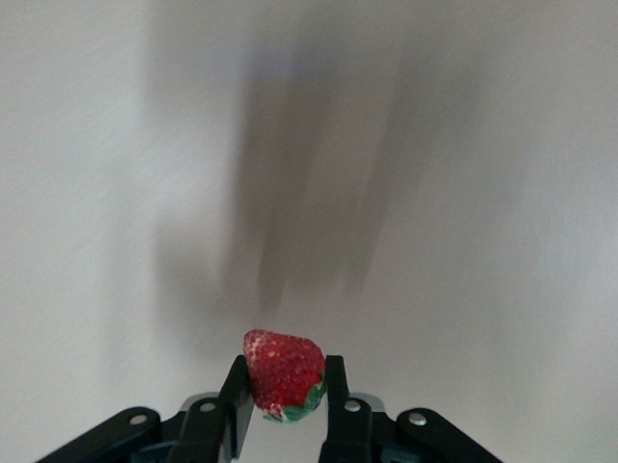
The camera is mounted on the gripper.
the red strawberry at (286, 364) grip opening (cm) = 3
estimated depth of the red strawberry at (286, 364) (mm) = 136
